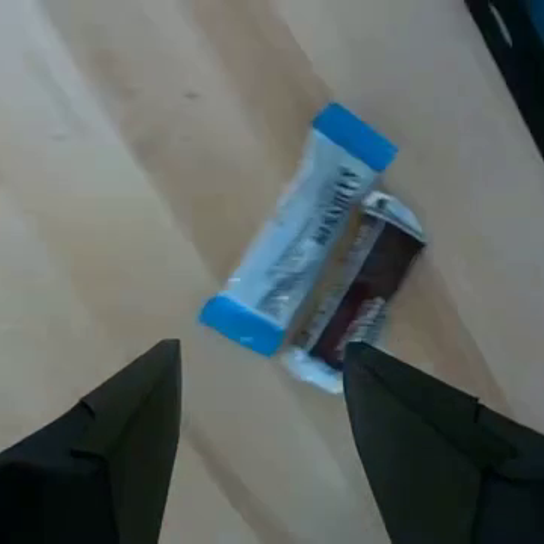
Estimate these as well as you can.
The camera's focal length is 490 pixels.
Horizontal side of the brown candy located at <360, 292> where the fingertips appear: left
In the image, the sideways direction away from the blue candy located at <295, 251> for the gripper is left.
